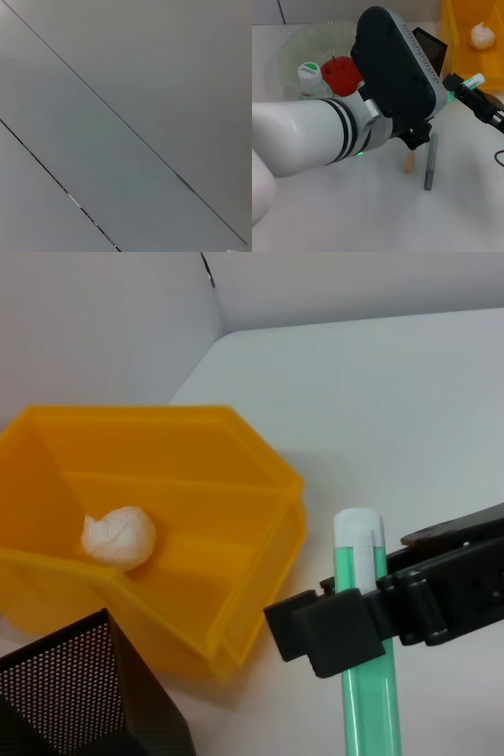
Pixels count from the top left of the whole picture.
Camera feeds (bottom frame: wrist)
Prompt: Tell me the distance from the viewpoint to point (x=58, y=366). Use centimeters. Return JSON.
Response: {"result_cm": 53.7}

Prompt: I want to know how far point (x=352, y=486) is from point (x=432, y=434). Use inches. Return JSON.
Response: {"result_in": 3.0}

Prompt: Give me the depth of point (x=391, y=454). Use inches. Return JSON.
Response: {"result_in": 19.9}

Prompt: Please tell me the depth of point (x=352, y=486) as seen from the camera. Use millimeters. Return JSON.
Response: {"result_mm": 492}

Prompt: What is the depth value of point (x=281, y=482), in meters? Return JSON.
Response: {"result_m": 0.413}

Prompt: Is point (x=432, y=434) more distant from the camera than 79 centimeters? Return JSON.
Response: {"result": false}

